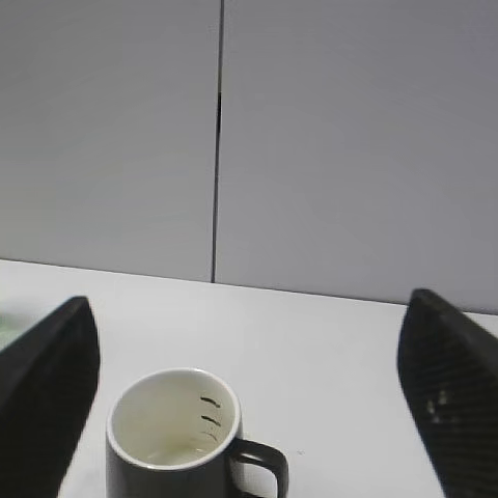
Tool tip moves 5 centimeters along its heading. Still short of the mug handle located at (245, 451) afterwards?
A: No B: Yes
Answer: B
Tell me whether the hand should shift up or down, as the wrist camera sees it, to point at the mug handle located at (245, 451).
A: up B: down
Answer: B
